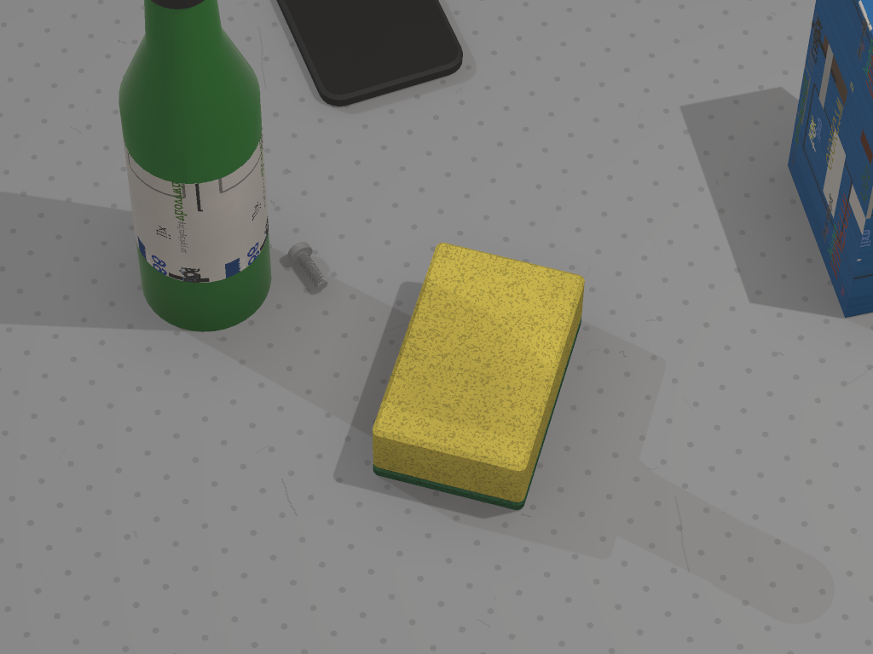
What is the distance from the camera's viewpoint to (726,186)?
149.0 centimetres

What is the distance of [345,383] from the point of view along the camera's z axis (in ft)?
4.683

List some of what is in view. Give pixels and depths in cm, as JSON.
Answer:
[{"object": "sponge", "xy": [478, 375], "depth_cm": 138.7}]

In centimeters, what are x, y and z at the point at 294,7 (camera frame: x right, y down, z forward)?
(-6.9, -15.5, 153.6)

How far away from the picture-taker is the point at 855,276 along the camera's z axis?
1420mm

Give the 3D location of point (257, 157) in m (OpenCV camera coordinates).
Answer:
(-0.077, -0.073, 1.362)

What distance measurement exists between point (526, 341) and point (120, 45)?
0.904ft

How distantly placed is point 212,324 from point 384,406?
10.6 cm

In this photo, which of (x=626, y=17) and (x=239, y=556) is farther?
(x=626, y=17)

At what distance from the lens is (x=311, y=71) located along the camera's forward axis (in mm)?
1517

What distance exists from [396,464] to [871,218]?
234mm

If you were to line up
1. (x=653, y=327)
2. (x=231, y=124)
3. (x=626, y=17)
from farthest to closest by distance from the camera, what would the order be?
1. (x=626, y=17)
2. (x=653, y=327)
3. (x=231, y=124)

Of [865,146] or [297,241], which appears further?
[297,241]

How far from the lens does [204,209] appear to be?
4.470ft

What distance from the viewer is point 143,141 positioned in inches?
52.41

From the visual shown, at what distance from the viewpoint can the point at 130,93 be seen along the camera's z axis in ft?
4.353

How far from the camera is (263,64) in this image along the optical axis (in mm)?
1527

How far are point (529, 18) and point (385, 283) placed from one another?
0.172 metres
